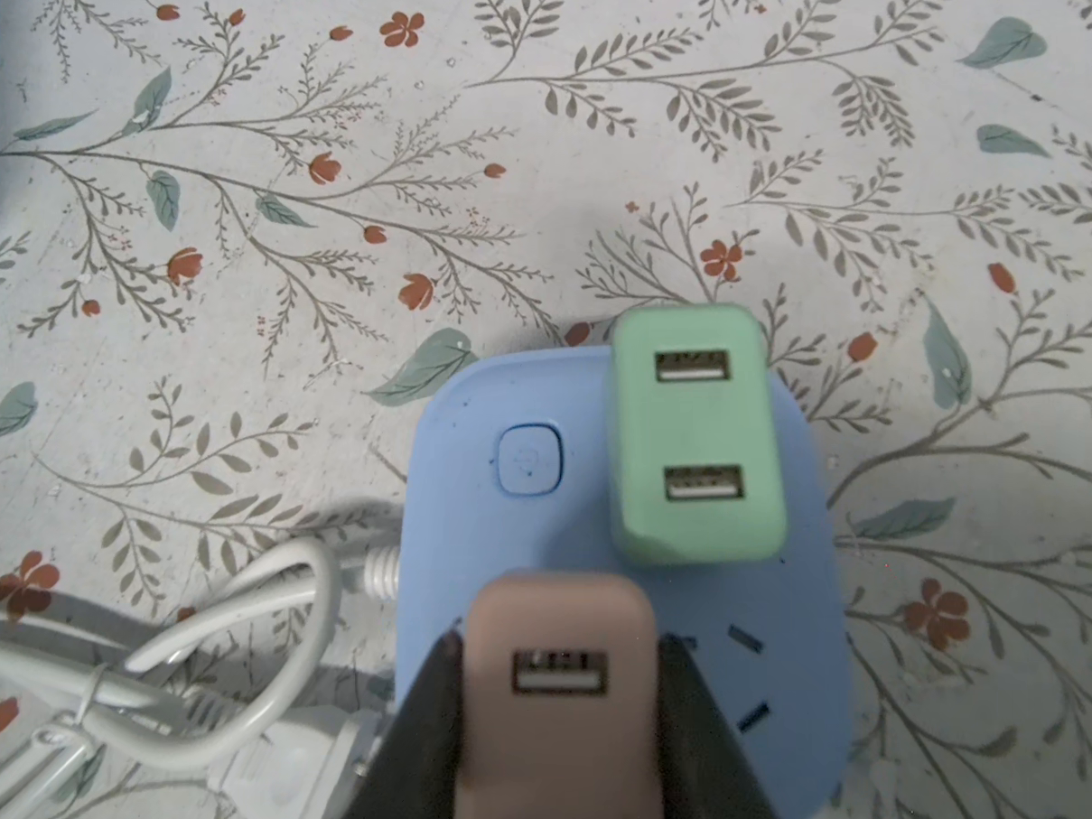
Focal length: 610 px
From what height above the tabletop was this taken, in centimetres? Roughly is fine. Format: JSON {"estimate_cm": 18}
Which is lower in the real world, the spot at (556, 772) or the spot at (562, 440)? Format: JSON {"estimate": "spot at (562, 440)"}
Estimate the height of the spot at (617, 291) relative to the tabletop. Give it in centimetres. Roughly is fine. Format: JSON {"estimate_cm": 0}
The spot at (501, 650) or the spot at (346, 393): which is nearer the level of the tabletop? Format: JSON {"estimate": "spot at (346, 393)"}
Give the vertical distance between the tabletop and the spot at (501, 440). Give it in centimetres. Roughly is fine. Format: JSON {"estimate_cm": 4}
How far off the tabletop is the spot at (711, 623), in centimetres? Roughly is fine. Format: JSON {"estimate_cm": 4}
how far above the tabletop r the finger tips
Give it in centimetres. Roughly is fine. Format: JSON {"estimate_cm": 7}
